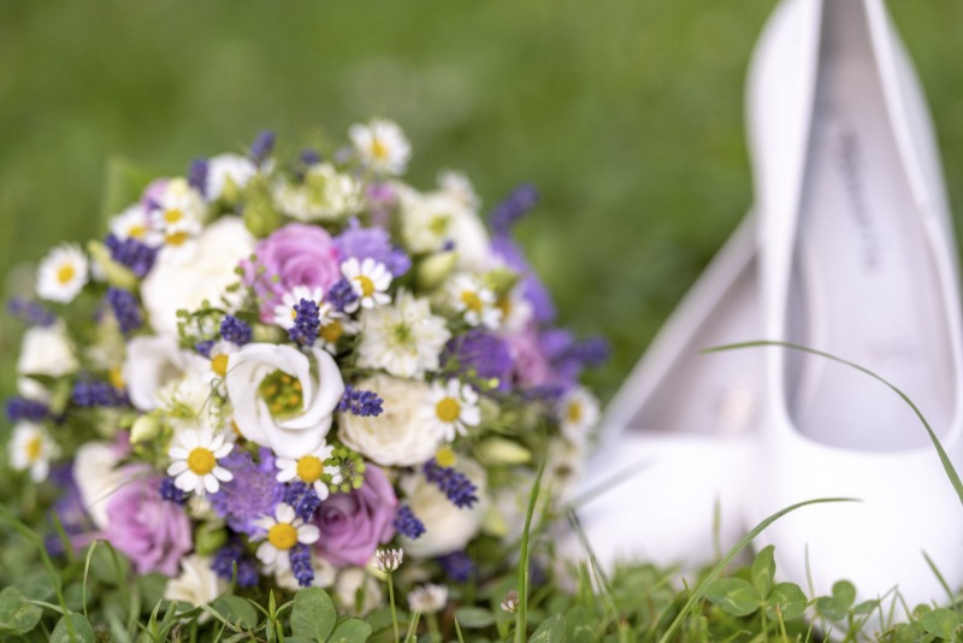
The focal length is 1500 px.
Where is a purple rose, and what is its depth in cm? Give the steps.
Pixel: (147, 525)
Opposite edges: (123, 470), (172, 576)
Span in pixels = sqrt((172 - 123)^2 + (576 - 470)^2) = 117 px
True span: about 5.2 cm
Depth = focal length * true span / span in pixels = 1500 * 5.2 / 117 = 66.7 cm
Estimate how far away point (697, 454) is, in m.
0.770
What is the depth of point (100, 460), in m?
0.692
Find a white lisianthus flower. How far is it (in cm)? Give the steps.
Pixel: (284, 396)
Opposite edges: (232, 354), (326, 434)
Span in pixels = sqrt((326 - 232)^2 + (434 - 354)^2) = 123 px
True span: about 5.0 cm
Depth = focal length * true span / span in pixels = 1500 * 5.0 / 123 = 61.0 cm
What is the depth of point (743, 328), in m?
0.859
